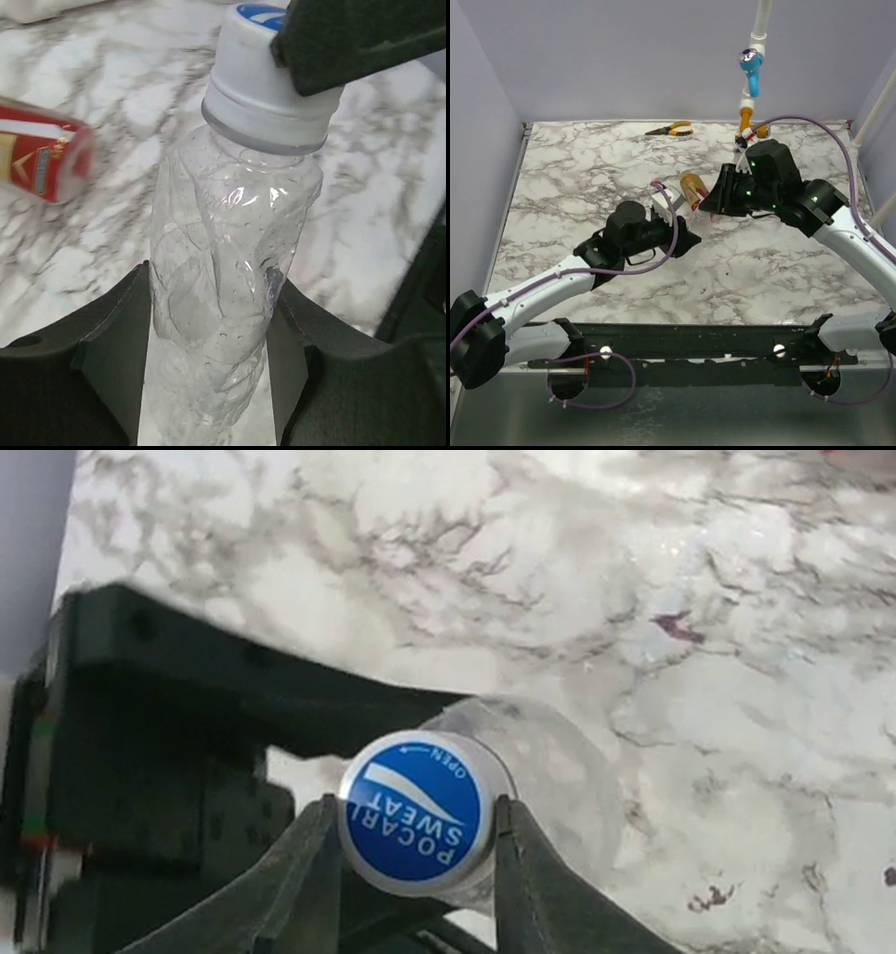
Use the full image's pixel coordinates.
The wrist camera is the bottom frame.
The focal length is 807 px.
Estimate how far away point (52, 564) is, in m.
0.711
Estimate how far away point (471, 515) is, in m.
0.453
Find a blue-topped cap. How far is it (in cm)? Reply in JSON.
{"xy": [427, 811], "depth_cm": 13.8}
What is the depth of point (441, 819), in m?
0.138
